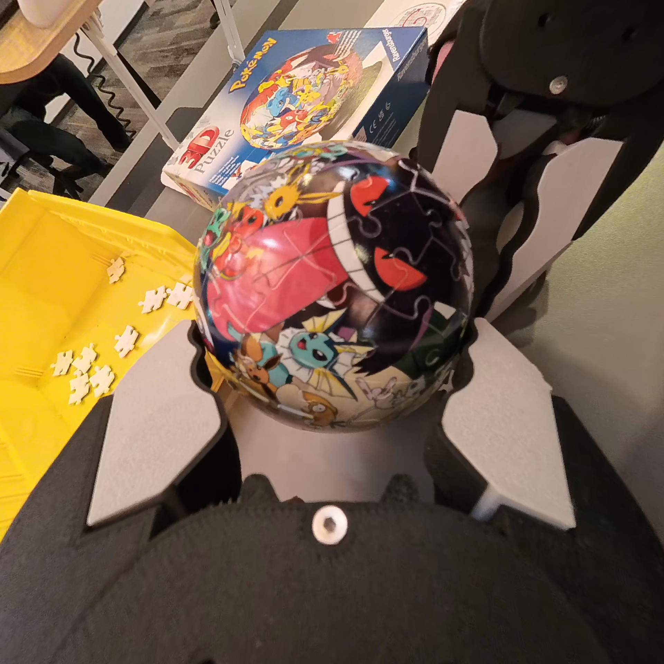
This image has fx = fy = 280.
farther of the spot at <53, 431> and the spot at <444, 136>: spot at <53, 431>
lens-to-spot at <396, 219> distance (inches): 3.2
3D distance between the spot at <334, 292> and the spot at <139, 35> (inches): 194.9
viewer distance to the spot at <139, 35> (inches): 121.9
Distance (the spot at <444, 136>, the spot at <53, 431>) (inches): 15.6
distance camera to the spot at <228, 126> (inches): 10.6
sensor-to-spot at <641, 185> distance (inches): 6.7
